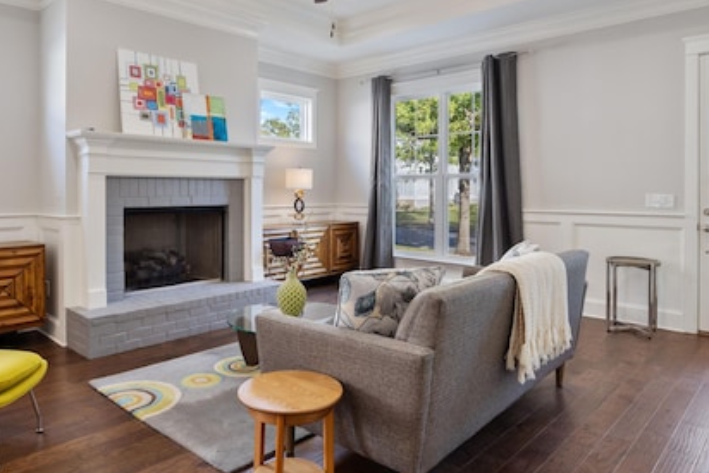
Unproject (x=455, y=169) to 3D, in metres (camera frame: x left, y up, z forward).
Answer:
(-1.16, 0.79, 6.18)

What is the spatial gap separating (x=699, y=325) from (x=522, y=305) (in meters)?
3.09

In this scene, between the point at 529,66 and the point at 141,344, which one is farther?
the point at 529,66

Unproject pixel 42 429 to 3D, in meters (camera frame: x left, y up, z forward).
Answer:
(1.61, -0.99, 2.62)

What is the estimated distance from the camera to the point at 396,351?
193 centimetres

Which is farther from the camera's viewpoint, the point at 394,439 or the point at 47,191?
the point at 47,191

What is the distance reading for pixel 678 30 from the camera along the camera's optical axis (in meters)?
4.58

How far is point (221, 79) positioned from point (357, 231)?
2789 mm

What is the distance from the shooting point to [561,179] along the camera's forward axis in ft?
17.3

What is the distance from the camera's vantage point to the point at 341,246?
6727mm

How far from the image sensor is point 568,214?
5228mm

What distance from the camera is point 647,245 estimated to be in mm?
4808

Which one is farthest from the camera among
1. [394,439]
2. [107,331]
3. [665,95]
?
[665,95]

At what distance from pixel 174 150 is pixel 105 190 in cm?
68

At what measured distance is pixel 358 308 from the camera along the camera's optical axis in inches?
86.2

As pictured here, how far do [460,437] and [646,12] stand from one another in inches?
168

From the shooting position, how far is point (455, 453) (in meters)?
2.53

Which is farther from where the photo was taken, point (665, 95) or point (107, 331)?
point (665, 95)

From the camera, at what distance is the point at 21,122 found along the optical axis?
4.28 metres

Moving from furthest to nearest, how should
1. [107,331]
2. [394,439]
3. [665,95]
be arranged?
1. [665,95]
2. [107,331]
3. [394,439]

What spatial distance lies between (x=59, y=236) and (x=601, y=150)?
485 cm

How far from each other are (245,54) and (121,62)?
51.3 inches

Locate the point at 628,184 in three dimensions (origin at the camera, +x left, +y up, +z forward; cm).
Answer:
(-248, 47, 489)
